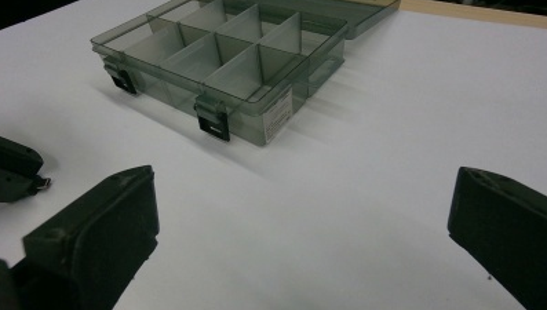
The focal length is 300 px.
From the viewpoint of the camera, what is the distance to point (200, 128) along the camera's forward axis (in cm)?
22.8

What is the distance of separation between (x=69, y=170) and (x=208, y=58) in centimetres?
14.1

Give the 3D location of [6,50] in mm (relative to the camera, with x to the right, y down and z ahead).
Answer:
(-332, -130, 372)

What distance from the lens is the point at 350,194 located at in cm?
18.4

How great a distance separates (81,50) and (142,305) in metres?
0.33

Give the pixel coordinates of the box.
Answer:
(221, 57)

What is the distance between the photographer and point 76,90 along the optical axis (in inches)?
11.59

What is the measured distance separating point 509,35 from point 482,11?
113 mm

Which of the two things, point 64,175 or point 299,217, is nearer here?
point 299,217

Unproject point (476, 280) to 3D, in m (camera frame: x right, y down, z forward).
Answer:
(0.099, 0.061, 0.144)

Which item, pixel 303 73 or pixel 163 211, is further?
pixel 303 73

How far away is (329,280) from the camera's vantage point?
15.1cm

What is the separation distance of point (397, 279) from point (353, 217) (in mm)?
40

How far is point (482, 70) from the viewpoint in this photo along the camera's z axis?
25.4 cm

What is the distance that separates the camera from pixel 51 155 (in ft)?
0.77

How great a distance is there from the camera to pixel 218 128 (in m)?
0.21

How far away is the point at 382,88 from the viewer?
251 millimetres

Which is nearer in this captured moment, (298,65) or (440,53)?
(298,65)
